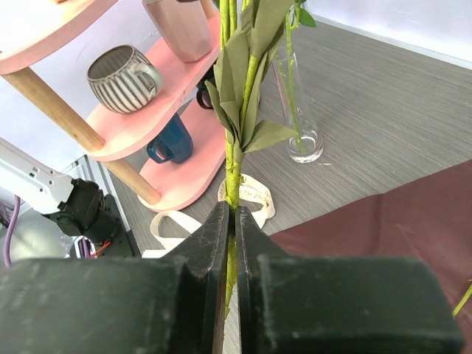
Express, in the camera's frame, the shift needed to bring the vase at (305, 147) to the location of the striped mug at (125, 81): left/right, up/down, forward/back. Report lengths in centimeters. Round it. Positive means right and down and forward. (-29, -8, -11)
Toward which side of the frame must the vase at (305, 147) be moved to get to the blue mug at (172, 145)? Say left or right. left
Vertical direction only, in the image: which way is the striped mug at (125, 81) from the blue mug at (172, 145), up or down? up
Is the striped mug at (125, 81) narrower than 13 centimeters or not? Yes
